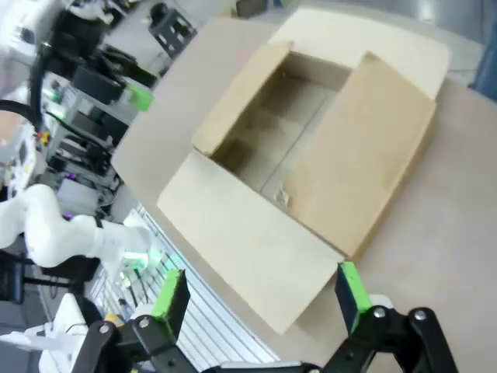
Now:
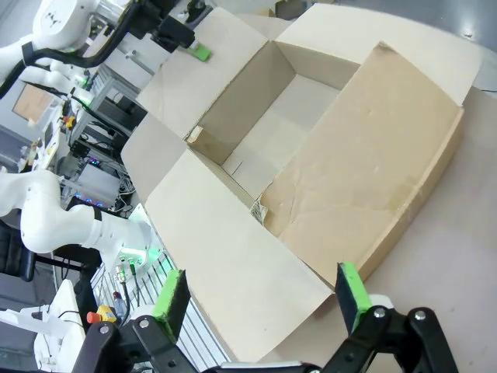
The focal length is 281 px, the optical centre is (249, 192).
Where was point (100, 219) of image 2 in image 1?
[102, 227]
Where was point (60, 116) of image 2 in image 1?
[34, 133]
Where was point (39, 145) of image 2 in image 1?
[14, 164]
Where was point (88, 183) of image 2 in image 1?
[68, 197]
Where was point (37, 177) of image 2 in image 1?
[36, 193]
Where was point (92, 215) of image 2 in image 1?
[93, 224]
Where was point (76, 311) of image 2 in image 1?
[83, 323]
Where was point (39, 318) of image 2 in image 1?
[45, 336]
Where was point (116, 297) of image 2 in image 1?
[122, 303]
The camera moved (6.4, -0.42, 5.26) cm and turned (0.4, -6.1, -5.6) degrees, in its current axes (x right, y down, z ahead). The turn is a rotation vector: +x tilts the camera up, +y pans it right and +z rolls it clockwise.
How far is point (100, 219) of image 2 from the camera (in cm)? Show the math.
Same point in image 1: (102, 227)
Lens distortion: too large to triangulate
Depth ~ 67.9 cm
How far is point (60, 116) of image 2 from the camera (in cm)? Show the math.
Same point in image 1: (34, 133)
Lens distortion: too large to triangulate
Depth ~ 194.4 cm
